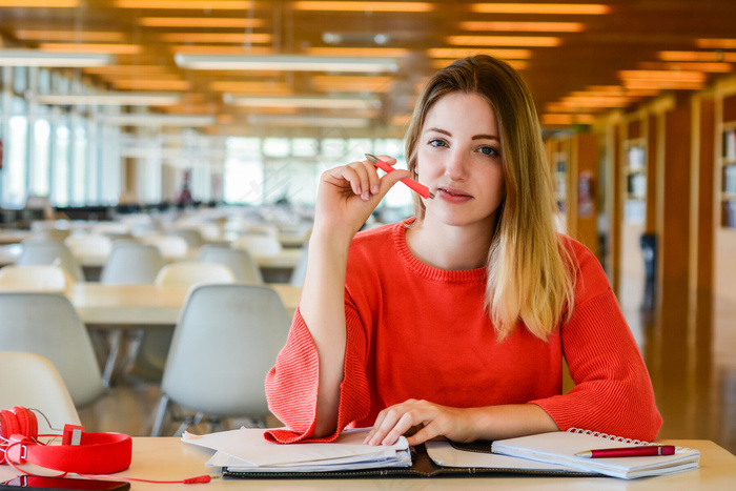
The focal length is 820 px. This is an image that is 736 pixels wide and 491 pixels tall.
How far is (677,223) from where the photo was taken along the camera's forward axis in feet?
38.9

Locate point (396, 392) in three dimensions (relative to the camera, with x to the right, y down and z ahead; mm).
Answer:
(48, 245, 1373)

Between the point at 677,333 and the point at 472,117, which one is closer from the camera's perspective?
the point at 472,117

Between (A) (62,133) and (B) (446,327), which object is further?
(A) (62,133)

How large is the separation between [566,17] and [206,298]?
6392 mm

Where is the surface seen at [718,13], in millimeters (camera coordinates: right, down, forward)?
(3203, -2123, 7527)

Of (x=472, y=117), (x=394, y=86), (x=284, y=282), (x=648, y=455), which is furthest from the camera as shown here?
(x=394, y=86)

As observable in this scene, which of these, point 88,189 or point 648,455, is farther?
point 88,189

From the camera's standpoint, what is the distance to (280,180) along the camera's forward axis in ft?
59.5

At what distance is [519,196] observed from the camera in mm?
1356

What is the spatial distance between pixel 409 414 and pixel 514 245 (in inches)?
14.7

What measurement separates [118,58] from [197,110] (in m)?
7.62

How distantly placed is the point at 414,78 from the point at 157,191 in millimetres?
9578

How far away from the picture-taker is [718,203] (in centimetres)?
978

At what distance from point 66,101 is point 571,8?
18.6 feet

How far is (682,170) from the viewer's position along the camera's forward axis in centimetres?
1174

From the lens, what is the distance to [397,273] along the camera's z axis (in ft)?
4.61

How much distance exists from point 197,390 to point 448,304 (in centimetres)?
135

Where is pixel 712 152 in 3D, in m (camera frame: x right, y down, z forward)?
(4.51, -1.21, 10.80)

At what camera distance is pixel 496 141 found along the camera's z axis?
134cm

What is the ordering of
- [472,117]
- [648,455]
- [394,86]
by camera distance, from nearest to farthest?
[648,455]
[472,117]
[394,86]

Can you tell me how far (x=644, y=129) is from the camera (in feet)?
43.0

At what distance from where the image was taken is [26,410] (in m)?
1.11
